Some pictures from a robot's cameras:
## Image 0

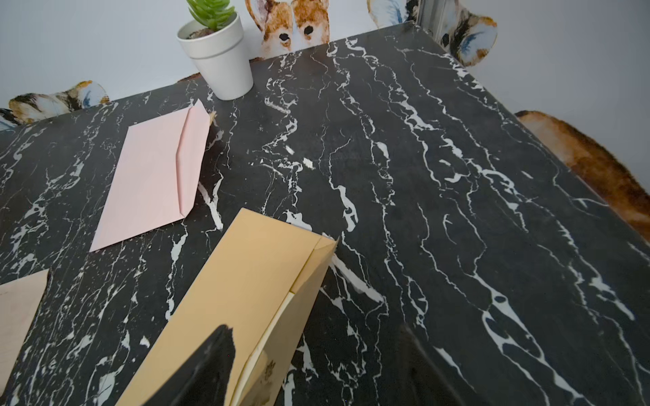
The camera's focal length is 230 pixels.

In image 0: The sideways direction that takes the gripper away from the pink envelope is right.
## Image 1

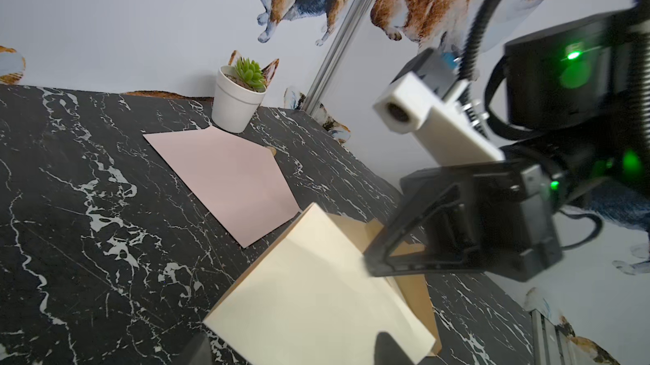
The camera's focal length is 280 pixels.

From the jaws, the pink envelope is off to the left as seen in the photo.
